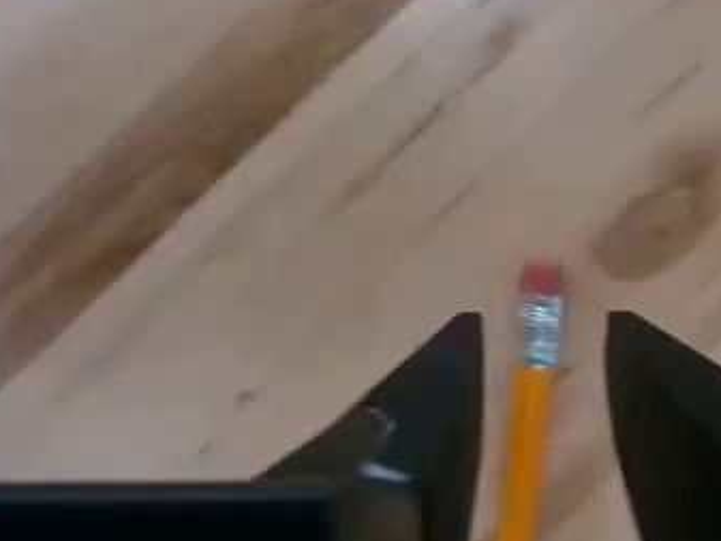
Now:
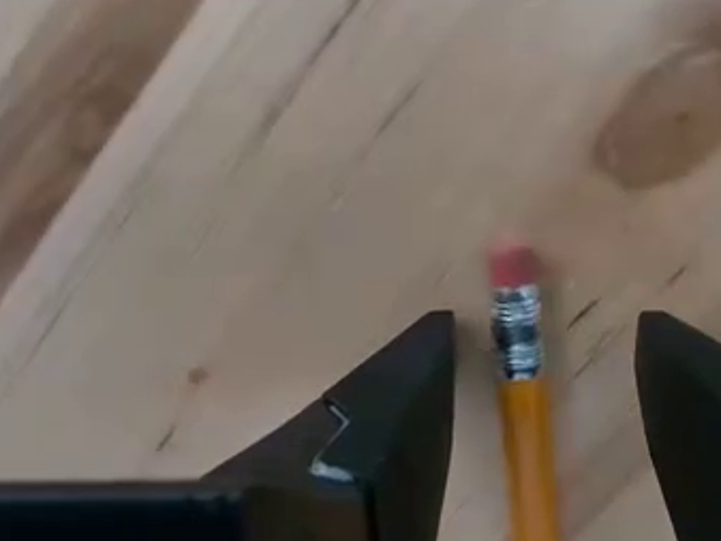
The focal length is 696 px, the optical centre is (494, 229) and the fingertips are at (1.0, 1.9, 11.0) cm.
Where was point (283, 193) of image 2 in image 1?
[354, 251]
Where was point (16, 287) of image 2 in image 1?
[97, 304]
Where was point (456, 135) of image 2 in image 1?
[499, 223]
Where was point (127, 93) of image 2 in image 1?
[234, 153]
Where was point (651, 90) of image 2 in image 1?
[641, 210]
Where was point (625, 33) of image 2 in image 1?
[630, 166]
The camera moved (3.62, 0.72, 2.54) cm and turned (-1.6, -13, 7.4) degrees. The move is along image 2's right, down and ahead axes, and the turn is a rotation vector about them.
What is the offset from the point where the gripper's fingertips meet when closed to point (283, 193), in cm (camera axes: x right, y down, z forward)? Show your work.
Same point in image 1: (354, 251)
Lens distortion: small
Without the rotation = (354, 251) rotated by (1.6, 13, -7.4) degrees = (516, 239)
Disparity in x = 516 - 283 = 233 px
Pixels from centre = 516 - 494 = 22 px
Depth = (focal length · move right - pixels from centre · move ahead) / disparity = (696 · 3.62 - 22 · 2.54) / 233 = (2519.52 - 55.88) / 233 = 2463.64 / 233 = 10.6 cm
Right of the camera = (x - centre x) · depth / focal length = (283 - 494) · 10.6 / 696 = -3.2 cm
Down from the camera = (y - centre y) · depth / focal length = (193 - 229) · 10.6 / 696 = -0.5 cm
From the fingertips = (right, down, depth) - fingertips = (-3.2, -0.5, 10.6) - (1.0, 1.9, 11.0) = (-4.2, -2.4, -0.4) cm
Between the fingers? no
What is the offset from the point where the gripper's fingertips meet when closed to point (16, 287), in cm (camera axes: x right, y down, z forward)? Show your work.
Same point in image 1: (97, 304)
Lens distortion: small
Without the rotation = (97, 304) rotated by (1.6, 13, -7.4) degrees = (296, 315)
Disparity in x = 296 - 16 = 280 px
Pixels from centre = 296 - 494 = -198 px
Depth = (focal length · move right - pixels from centre · move ahead) / disparity = (696 · 3.62 - (-198) · 2.54) / 280 = (2519.52 - (-502.92)) / 280 = 3022.44 / 280 = 10.8 cm
Right of the camera = (x - centre x) · depth / focal length = (16 - 494) · 10.8 / 696 = -7.4 cm
Down from the camera = (y - centre y) · depth / focal length = (287 - 229) · 10.8 / 696 = 0.9 cm
From the fingertips = (right, down, depth) - fingertips = (-7.4, 0.9, 10.8) - (1.0, 1.9, 11.0) = (-8.4, -1.0, -0.2) cm
Between the fingers? no
